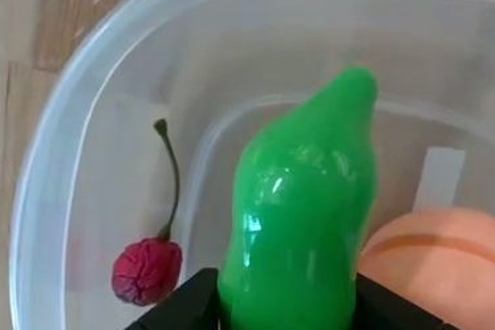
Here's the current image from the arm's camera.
Assuming grippers parked at each side edge of the image and the closer one picks things up, will the left gripper pick up the peach-coloured ball? -> No.
If a scanner read this picture from top to bottom, which of the green pepper located at (301, 225) or the peach-coloured ball would get scanned last? -> The peach-coloured ball.
Scanning upward from the bottom edge of the image, which of the green pepper located at (301, 225) or the peach-coloured ball do you hit last? -> The green pepper.
From the camera's view, which way, left or right, would the gripper need to slide to meet the peach-coloured ball? -> Right.
